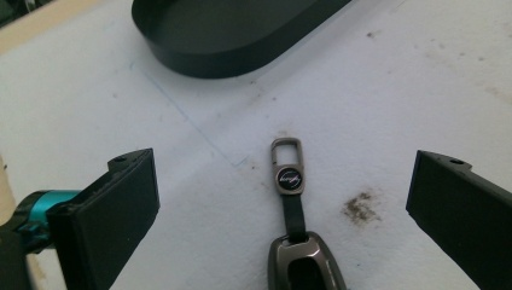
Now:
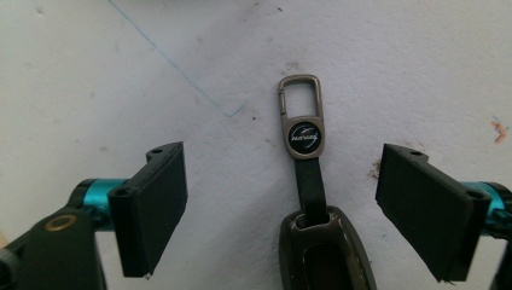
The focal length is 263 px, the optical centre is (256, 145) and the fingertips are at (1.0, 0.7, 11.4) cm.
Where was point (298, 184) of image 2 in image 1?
[285, 215]
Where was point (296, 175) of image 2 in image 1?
[283, 208]
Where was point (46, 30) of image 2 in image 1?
[115, 107]
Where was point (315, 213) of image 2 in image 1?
[297, 232]
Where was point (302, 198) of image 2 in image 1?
[288, 226]
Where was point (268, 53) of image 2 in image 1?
[265, 125]
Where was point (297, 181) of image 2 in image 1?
[284, 213]
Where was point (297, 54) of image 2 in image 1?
[286, 126]
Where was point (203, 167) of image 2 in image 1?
[211, 203]
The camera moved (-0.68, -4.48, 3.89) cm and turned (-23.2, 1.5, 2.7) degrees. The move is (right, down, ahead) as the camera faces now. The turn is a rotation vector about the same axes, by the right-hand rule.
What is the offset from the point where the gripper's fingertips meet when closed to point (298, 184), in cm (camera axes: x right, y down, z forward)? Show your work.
In image 1: (285, 215)
Lens distortion: small
Without the rotation = (285, 215) rotated by (23.2, -1.5, -2.7) degrees = (278, 105)
Shift in y = 105 - 184 = -79 px
Pixels from centre = 105 - 145 = -40 px
Depth = (focal length × move down - pixels from centre × move ahead) / shift = (263 × (-4.48) - (-40) × 3.89) / (-79) = (-1178.24 - (-155.6)) / (-79) = -1022.64 / (-79) = 12.9 cm
Right of the camera = (x - centre x) × depth / focal length = (298 - 256) × 12.9 / 263 = 2.1 cm
Down from the camera = (y - centre y) × depth / focal length = (184 - 145) × 12.9 / 263 = 1.9 cm
Offset = (right, down, depth) - fingertips = (2.1, 1.9, 12.9) - (1.0, 0.7, 11.4) = (1.1, 1.2, 1.5) cm
Between the fingers? maybe
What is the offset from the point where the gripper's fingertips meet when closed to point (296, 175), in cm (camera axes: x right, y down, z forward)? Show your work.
In image 1: (283, 208)
Lens distortion: small
Without the rotation = (283, 208) rotated by (23.2, -1.5, -2.7) degrees = (276, 99)
Shift in y = 99 - 175 = -76 px
Pixels from centre = 99 - 145 = -46 px
Depth = (focal length × move down - pixels from centre × move ahead) / shift = (263 × (-4.48) - (-46) × 3.89) / (-76) = (-1178.24 - (-178.94)) / (-76) = -999.3 / (-76) = 13.1 cm
Right of the camera = (x - centre x) × depth / focal length = (296 - 256) × 13.1 / 263 = 2.0 cm
Down from the camera = (y - centre y) × depth / focal length = (175 - 145) × 13.1 / 263 = 1.5 cm
Offset = (right, down, depth) - fingertips = (2.0, 1.5, 13.1) - (1.0, 0.7, 11.4) = (1.0, 0.8, 1.7) cm
Between the fingers? no
